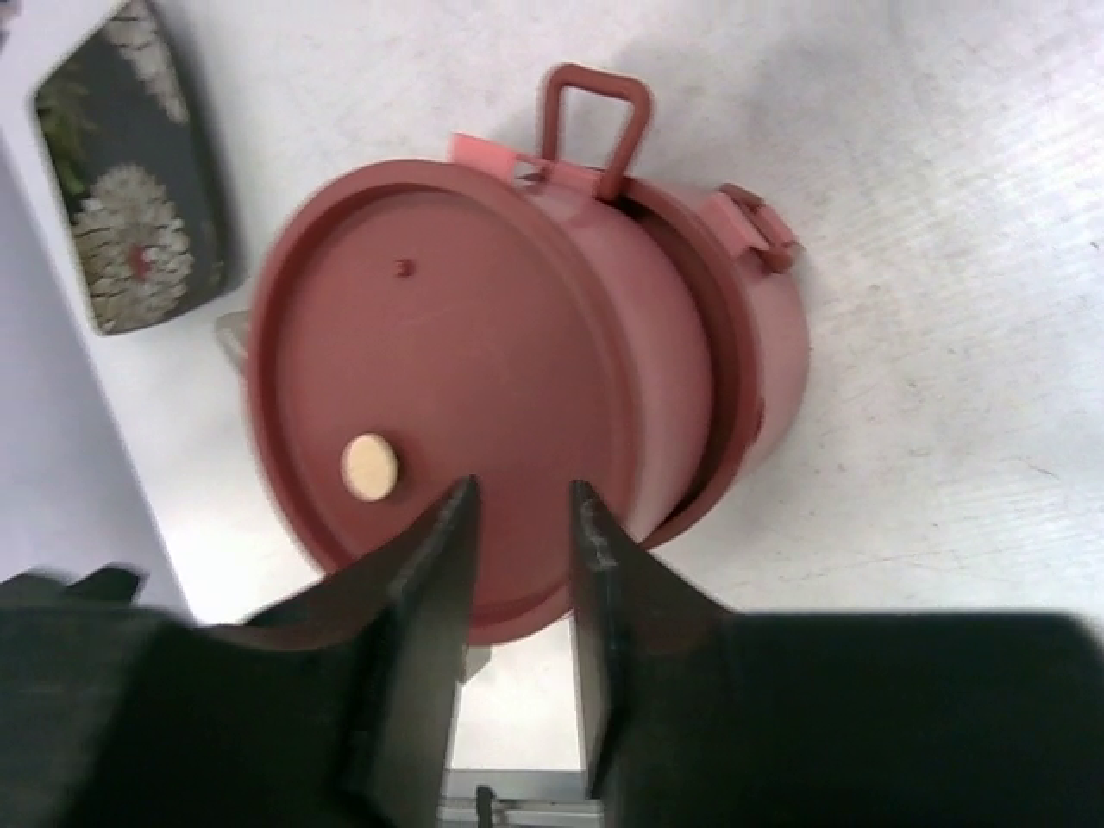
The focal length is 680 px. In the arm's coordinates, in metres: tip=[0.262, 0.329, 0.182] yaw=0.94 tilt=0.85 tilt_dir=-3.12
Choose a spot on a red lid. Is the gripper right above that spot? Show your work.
Red lid: pixel (435, 326)
Where the gripper would land: (609, 458)
Gap right in the picture: about -0.058 m
Gap up in the picture: about 0.032 m
Picture right, in the arm's axes = (cos(yaw), sin(yaw)) = (cos(0.94), sin(0.94)) = (0.590, 0.808)
Picture up, in the arm's axes = (-sin(yaw), cos(yaw)) = (-0.808, 0.590)
Move = gap right * picture right + gap up * picture up = -0.058 * (0.590, 0.808) + 0.032 * (-0.808, 0.590) = (-0.060, -0.028) m
Target = tip + move = (0.262, 0.329) + (-0.060, -0.028) = (0.202, 0.301) m
Length of the move = sqrt((-0.060)^2 + (-0.028)^2) = 0.066 m
Lined up (within 0.02 m)? 0.066 >= 0.02, so no
